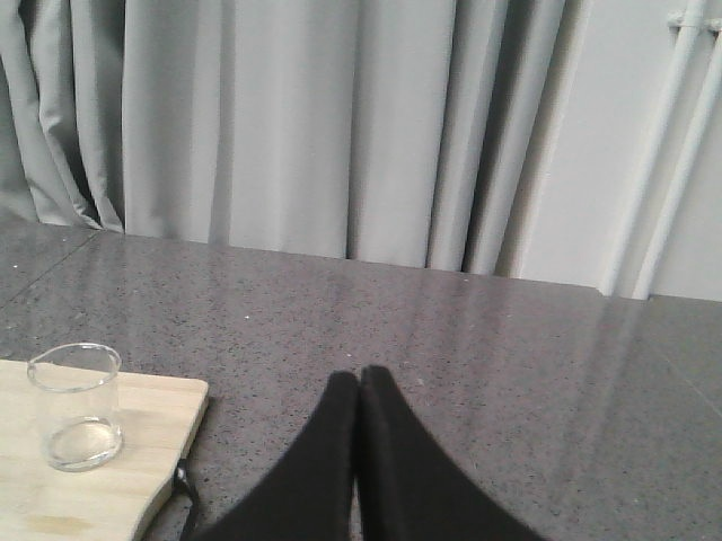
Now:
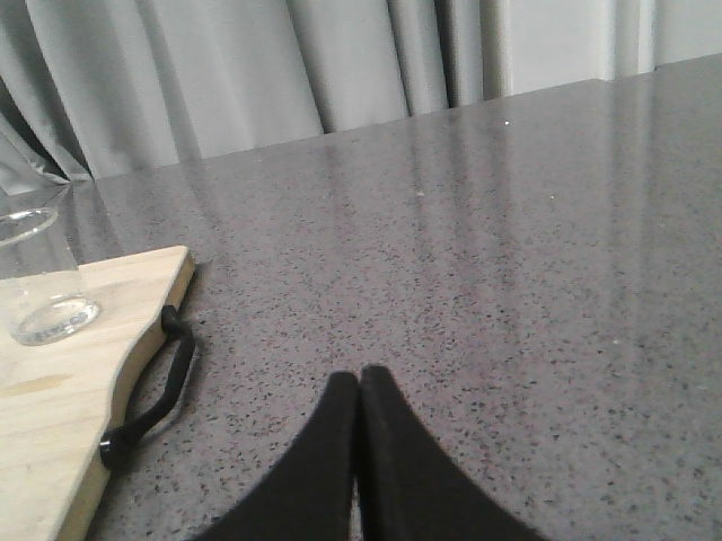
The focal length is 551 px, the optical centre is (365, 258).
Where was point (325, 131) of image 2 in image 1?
[347, 255]
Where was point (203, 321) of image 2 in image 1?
[207, 479]
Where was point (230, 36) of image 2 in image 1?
[293, 155]
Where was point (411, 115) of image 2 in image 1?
[427, 267]
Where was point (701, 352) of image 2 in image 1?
out of view
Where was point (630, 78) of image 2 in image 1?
[624, 300]
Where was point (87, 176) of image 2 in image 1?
[120, 228]
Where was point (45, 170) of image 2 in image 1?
[84, 213]
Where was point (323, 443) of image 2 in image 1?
on the gripper
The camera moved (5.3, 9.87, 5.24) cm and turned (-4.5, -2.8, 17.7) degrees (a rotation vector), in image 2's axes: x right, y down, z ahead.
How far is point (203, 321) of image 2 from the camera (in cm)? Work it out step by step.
In image 1: (207, 479)
Lens distortion: small
With the camera's turn undone = (207, 479) rotated by (4.5, 2.8, -17.7) degrees = (304, 461)
Shift in y = 461 − 321 = 140 px
Pixels from centre = 461 − 258 = 203 px
Depth = (focal length × move down − pixels from centre × move ahead) ÷ shift = (551 × 9.87 − 203 × 5.24) ÷ 140 = (5438.37 − 1063.72) ÷ 140 = 4374.65 ÷ 140 = 31.2 cm
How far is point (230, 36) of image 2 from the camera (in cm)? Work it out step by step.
In image 1: (293, 155)
Lens distortion: small
With the camera's turn undone = (293, 155) rotated by (4.5, 2.8, -17.7) degrees = (284, 134)
Shift in y = 134 − 36 = 98 px
Pixels from centre = 134 − 258 = -124 px
Depth = (focal length × move down − pixels from centre × move ahead) ÷ shift = (551 × 9.87 − (-124) × 5.24) ÷ 98 = (5438.37 − (-649.76)) ÷ 98 = 6088.13 ÷ 98 = 62.1 cm
